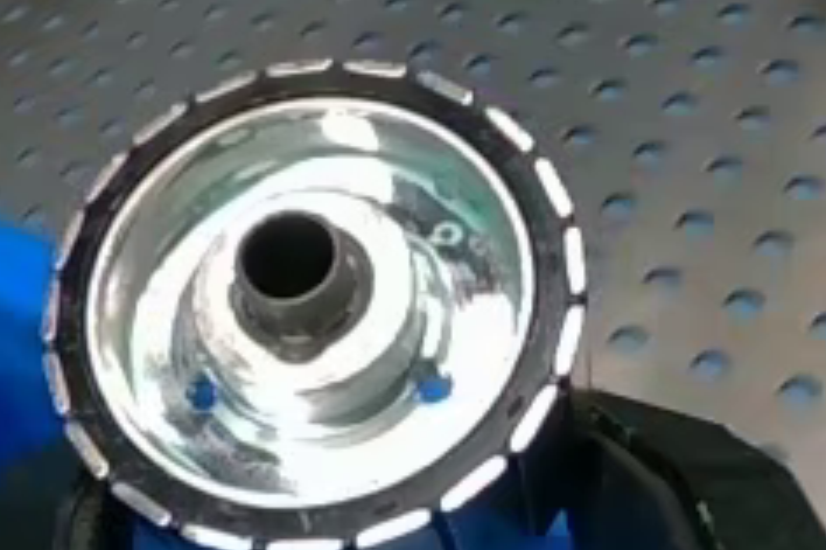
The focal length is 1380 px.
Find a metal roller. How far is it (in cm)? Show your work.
Pixel: (316, 310)
Edge pixels: (49, 295), (560, 380)
Apparent size = √((560 - 49)² + (380 - 295)²) = 518 px
Real size ≈ 3.7 cm
Depth = focal length × real size / apparent size = 1380 × 3.7 / 518 = 9.9 cm
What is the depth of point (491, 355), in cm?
9.6
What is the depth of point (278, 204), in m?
0.105
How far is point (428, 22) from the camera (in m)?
0.341
